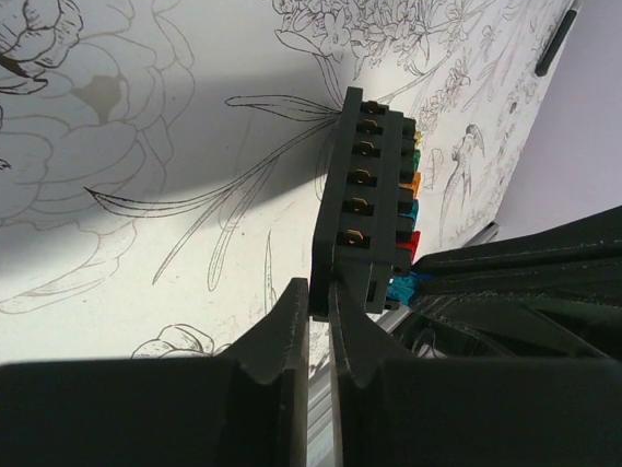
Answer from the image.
Prompt: In terms of distance to the camera, which is greater: the fuse box located at 362,202 or the spot at pixel 343,13? Answer in a sentence.
Response: Of the fuse box located at 362,202 and the spot at pixel 343,13, the one farther from the camera is the spot at pixel 343,13.

Prompt: In terms of distance to the camera, which is greater: the spot at pixel 60,1 or the spot at pixel 84,348? Answer in a sentence.
Response: Of the spot at pixel 60,1 and the spot at pixel 84,348, the one farther from the camera is the spot at pixel 84,348.

Prompt: In terms of distance to the camera, which is greater: the spot at pixel 410,107 or the spot at pixel 234,178? Answer in a sentence.
Response: Of the spot at pixel 410,107 and the spot at pixel 234,178, the one farther from the camera is the spot at pixel 410,107.

Prompt: In terms of distance to the camera, which is greater: the spot at pixel 186,144 or the spot at pixel 27,269? Answer in a sentence.
Response: Of the spot at pixel 186,144 and the spot at pixel 27,269, the one farther from the camera is the spot at pixel 186,144.

